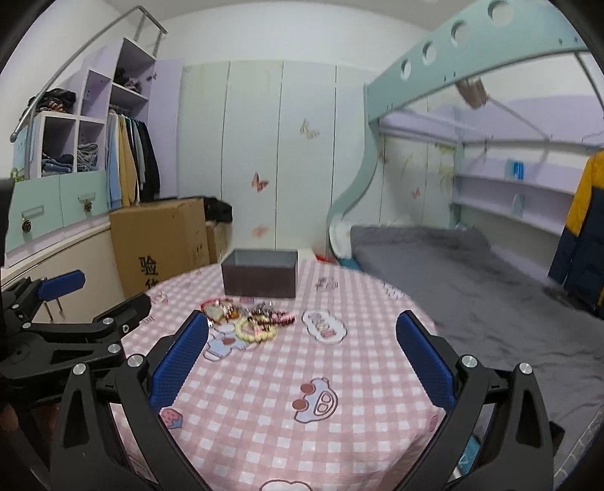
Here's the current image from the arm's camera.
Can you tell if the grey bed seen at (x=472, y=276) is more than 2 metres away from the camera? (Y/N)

N.

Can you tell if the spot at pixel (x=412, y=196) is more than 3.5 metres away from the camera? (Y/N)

N.

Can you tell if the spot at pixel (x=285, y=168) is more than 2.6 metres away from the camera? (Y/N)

N.

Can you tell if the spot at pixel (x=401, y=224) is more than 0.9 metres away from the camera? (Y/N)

Y.

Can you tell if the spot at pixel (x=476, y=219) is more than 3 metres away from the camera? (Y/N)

N.

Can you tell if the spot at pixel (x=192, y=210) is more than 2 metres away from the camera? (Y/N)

N.

